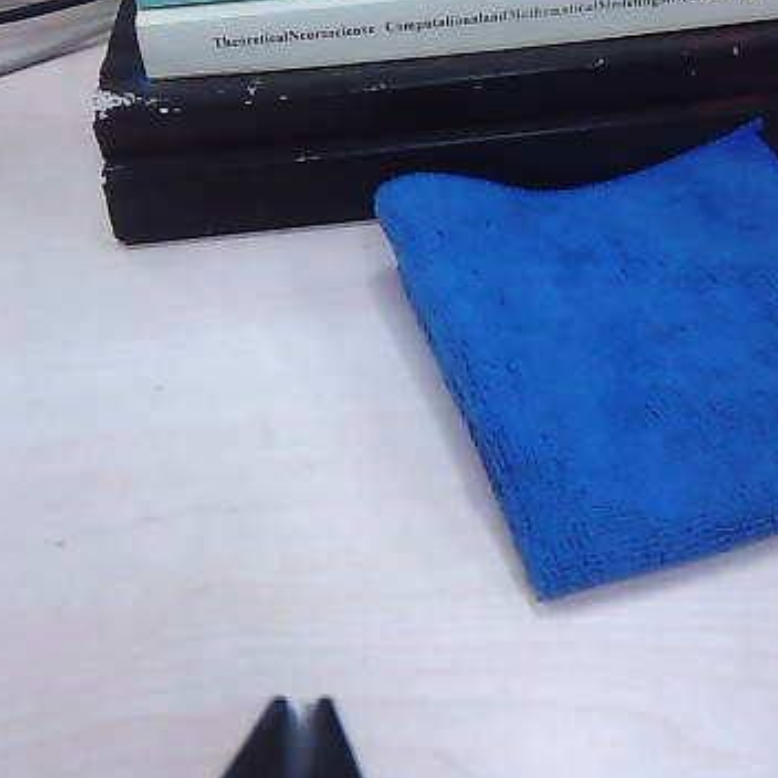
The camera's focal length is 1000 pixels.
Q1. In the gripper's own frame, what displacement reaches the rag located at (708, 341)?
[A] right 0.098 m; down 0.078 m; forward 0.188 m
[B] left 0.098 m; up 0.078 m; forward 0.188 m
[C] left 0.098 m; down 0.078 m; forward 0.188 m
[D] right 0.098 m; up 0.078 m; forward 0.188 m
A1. A

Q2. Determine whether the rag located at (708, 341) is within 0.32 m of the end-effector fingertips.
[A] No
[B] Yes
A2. B

